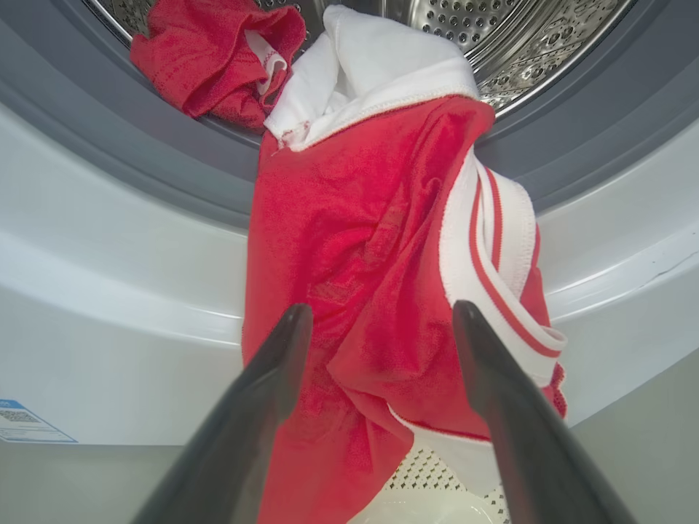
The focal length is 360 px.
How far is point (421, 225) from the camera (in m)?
0.148
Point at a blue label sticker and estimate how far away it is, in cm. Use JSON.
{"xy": [1, 415], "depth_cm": 30.3}
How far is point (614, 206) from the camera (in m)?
0.183
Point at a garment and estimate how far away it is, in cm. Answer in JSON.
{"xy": [392, 230], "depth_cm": 15.9}
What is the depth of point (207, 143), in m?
0.200
